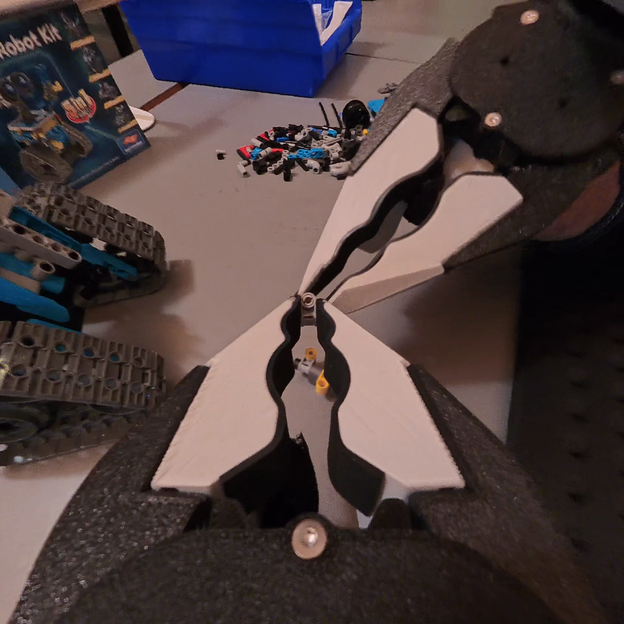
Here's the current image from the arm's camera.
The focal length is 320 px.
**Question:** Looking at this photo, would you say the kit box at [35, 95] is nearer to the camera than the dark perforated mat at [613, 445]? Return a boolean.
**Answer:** False

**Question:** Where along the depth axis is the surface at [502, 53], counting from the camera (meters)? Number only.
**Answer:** 0.139

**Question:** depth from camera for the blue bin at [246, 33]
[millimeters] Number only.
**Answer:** 435

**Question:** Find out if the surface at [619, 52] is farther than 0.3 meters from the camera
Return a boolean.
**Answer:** False

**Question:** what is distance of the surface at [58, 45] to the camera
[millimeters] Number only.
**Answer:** 315

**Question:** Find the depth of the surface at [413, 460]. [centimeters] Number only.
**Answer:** 6.6

